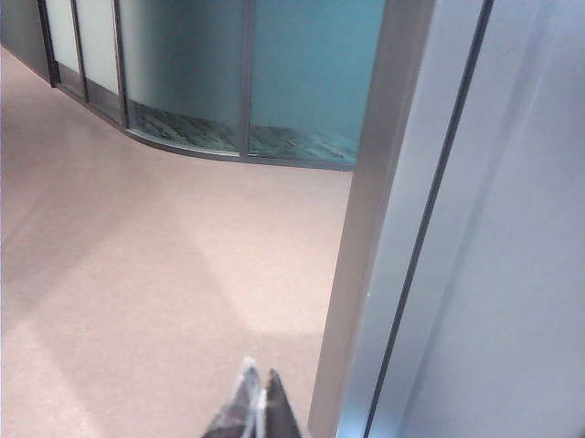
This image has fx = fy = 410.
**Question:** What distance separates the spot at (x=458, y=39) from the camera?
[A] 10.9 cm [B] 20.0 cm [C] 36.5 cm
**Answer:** [B] 20.0 cm

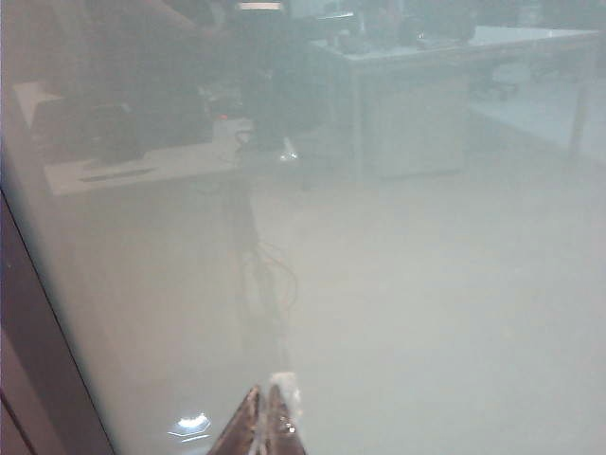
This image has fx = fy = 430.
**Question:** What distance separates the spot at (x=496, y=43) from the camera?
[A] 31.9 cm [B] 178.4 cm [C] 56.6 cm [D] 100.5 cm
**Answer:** [A] 31.9 cm

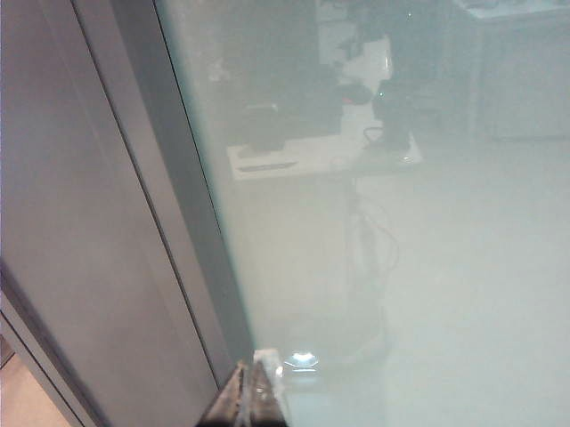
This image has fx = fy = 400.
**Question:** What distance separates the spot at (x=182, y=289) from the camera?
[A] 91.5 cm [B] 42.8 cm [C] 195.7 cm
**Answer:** [B] 42.8 cm

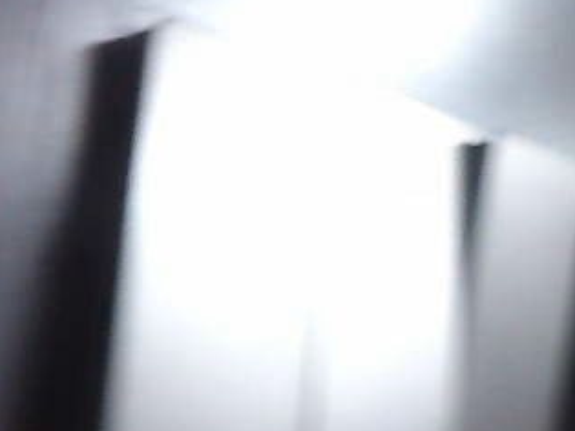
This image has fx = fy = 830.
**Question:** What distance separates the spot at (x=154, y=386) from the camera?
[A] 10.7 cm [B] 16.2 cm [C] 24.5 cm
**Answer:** [A] 10.7 cm

